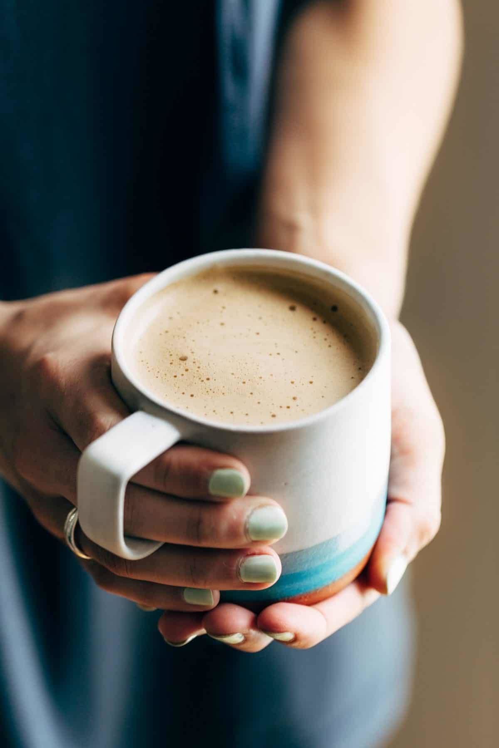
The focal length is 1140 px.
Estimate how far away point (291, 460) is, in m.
0.32
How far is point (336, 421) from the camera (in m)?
0.32
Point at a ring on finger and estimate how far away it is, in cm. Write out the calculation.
Pixel: (71, 534)
Endpoints: (69, 512), (78, 557)
Size in pixels = √((78 - 69)² + (557 - 512)²) = 46 px
True size ≈ 1.5 cm
Depth = focal length × true size / size in pixels = 1140 × 1.5 / 46 = 37.2 cm
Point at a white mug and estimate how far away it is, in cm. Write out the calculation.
Pixel: (272, 456)
Endpoints: (129, 417), (386, 482)
Size in pixels = √((386 - 129)² + (482 - 417)²) = 265 px
True size ≈ 7.6 cm
Depth = focal length × true size / size in pixels = 1140 × 7.6 / 265 = 32.7 cm
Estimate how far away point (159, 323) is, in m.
0.37
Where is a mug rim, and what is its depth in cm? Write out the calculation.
Pixel: (239, 257)
Endpoints: (114, 331), (387, 329)
Size in pixels = √((387 - 114)² + (331 - 329)²) = 273 px
True size ≈ 8.6 cm
Depth = focal length × true size / size in pixels = 1140 × 8.6 / 273 = 35.9 cm
